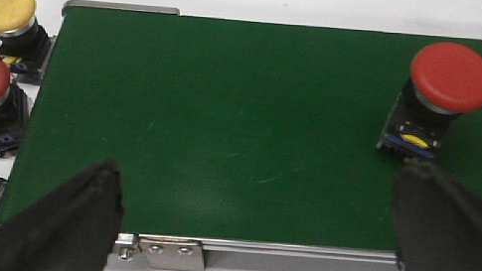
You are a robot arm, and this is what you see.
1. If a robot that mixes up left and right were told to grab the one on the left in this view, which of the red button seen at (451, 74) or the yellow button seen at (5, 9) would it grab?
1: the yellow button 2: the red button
2
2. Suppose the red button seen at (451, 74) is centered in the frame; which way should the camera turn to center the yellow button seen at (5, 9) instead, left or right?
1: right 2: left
2
